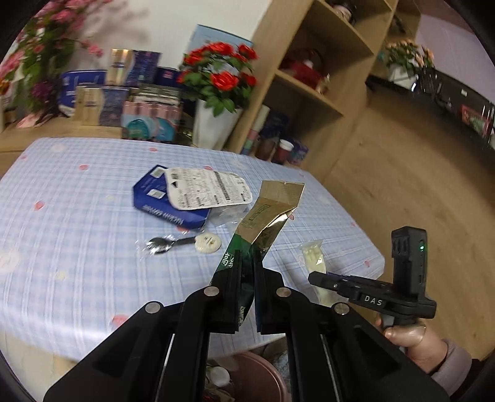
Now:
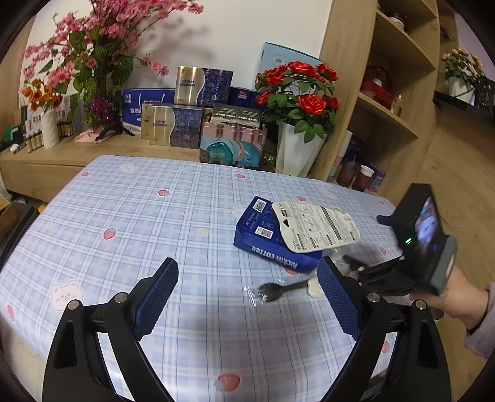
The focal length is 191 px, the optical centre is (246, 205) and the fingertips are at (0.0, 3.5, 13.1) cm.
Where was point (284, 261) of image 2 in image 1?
[170, 218]
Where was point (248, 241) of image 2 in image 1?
[140, 201]
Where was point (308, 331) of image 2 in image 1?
[194, 282]
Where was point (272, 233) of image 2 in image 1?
[163, 194]
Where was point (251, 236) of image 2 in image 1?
[143, 197]
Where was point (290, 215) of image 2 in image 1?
[181, 179]
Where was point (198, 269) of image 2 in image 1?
[102, 228]
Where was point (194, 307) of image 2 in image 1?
[96, 260]
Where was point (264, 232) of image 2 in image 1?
[156, 193]
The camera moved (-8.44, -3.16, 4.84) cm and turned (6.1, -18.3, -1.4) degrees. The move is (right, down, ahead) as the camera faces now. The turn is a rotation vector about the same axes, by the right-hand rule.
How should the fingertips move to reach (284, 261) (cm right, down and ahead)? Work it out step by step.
In image 1: (170, 218)
Lens distortion: too large to triangulate
Depth by eye: about 27.9 cm
Right of the camera: about 5.8 cm
Down from the camera: about 8.6 cm
Offset = (right, down, depth) - fingertips = (5.8, 8.6, 27.9) - (0.0, 3.5, 13.1) = (5.8, 5.1, 14.8) cm
If I closed now, would that point be between the fingertips? no
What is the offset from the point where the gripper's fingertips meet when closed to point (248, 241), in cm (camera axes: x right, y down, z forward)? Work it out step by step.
In image 1: (140, 201)
Lens distortion: too large to triangulate
Depth by eye: about 29.1 cm
Right of the camera = (x - centre x) * depth / focal length = (248 - 246) * 29.1 / 191 = 0.3 cm
Down from the camera = (y - centre y) * depth / focal length = (241 - 205) * 29.1 / 191 = 5.5 cm
Offset = (right, down, depth) - fingertips = (0.3, 5.5, 29.1) - (0.0, 3.5, 13.1) = (0.3, 2.0, 16.0) cm
If I closed now, would that point be between the fingertips? no
